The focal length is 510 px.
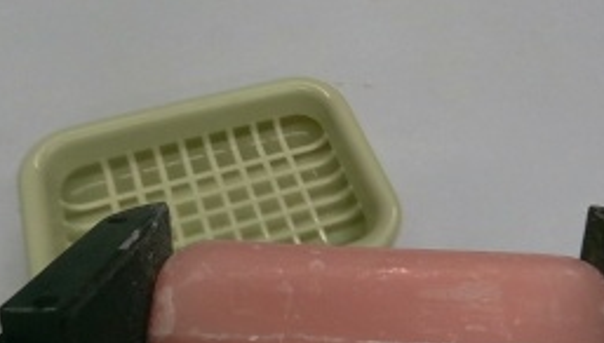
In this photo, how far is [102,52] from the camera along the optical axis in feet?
0.840

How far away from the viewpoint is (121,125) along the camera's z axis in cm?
19.2

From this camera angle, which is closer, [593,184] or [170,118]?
[170,118]

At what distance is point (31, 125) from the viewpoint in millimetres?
229

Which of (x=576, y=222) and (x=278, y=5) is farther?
(x=278, y=5)

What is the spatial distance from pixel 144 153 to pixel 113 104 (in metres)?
0.051

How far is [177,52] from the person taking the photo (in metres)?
0.258

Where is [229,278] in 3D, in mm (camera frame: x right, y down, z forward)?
(-11, 17, 80)

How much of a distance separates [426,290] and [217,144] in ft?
0.471

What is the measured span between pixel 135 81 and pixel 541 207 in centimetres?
19.4

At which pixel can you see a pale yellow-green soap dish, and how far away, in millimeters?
(210, 172), 200 millimeters

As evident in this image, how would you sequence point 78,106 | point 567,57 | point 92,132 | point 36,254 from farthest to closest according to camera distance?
1. point 567,57
2. point 78,106
3. point 92,132
4. point 36,254

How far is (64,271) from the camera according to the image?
0.236 ft

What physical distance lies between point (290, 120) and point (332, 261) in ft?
0.448

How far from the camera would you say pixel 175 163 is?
0.202 m

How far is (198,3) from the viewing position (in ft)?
0.917

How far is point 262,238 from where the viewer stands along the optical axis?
0.184 meters

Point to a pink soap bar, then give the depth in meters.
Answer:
(386, 334), 0.075 meters

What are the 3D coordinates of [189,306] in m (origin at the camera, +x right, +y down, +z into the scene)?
(-0.017, 0.021, 0.078)
